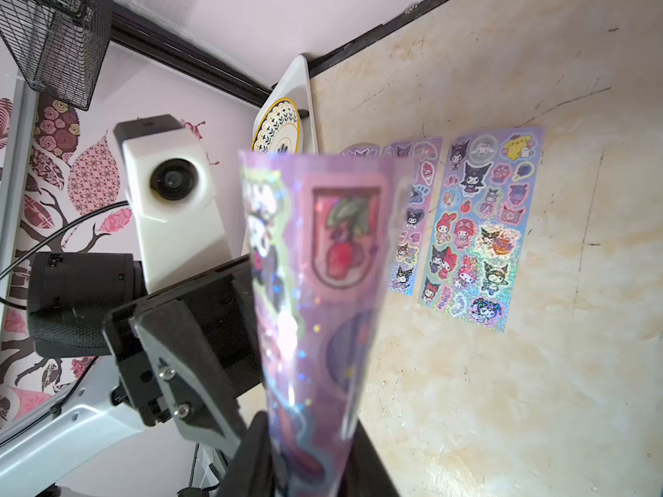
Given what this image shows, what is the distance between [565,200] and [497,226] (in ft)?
0.169

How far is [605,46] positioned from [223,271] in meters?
0.326

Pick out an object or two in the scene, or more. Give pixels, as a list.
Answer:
- stickers (326,267)

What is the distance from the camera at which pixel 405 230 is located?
0.383 meters

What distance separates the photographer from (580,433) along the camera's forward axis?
0.241m

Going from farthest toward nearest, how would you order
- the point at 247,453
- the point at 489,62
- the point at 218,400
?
the point at 489,62 > the point at 218,400 > the point at 247,453

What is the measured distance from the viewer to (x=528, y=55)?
30.6 centimetres

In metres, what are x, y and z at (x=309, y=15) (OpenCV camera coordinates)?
(-0.040, -0.365, 0.527)

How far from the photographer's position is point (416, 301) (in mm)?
359

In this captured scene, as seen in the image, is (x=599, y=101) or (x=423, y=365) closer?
(x=599, y=101)

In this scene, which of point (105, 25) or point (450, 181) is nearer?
point (450, 181)

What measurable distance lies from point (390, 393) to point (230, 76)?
715 millimetres

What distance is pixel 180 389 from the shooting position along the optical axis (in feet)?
0.467

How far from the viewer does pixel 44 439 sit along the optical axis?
23.8cm

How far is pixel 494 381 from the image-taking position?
289mm

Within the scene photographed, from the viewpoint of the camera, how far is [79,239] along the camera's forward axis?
1.962 feet

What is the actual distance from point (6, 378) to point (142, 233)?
2.344ft

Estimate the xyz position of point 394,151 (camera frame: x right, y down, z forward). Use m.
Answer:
(0.078, -0.116, 0.412)
